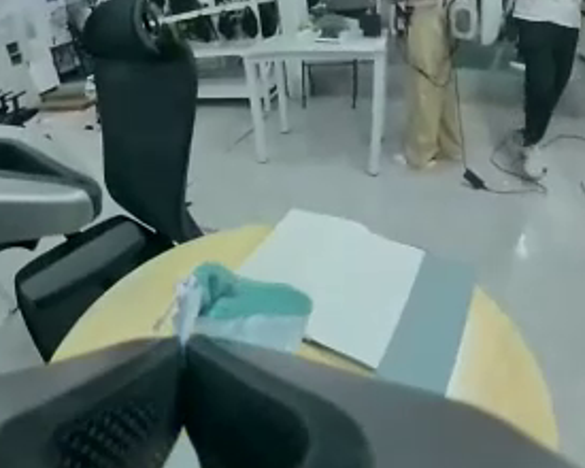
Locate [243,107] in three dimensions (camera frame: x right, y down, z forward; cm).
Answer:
(-46.0, -130.4, 313.7)

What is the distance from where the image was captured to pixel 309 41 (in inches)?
67.78

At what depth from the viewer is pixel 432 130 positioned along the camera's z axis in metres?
1.869

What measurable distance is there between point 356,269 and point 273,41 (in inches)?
76.46

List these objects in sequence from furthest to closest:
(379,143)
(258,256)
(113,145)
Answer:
(379,143), (113,145), (258,256)

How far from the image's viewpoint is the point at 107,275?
50.4cm

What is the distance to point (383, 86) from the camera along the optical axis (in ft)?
5.650

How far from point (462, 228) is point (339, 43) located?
1166mm

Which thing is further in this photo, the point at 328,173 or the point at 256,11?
the point at 256,11

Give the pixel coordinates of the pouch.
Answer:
(241, 301)

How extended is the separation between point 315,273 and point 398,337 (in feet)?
0.460

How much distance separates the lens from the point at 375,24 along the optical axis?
5.569 ft

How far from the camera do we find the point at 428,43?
151.7 centimetres

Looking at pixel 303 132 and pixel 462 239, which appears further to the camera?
pixel 303 132

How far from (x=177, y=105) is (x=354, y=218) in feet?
4.351

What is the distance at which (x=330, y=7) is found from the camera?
2847 millimetres

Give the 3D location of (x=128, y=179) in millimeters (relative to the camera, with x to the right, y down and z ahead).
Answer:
(-472, -152, 839)

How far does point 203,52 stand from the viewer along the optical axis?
8.941 ft
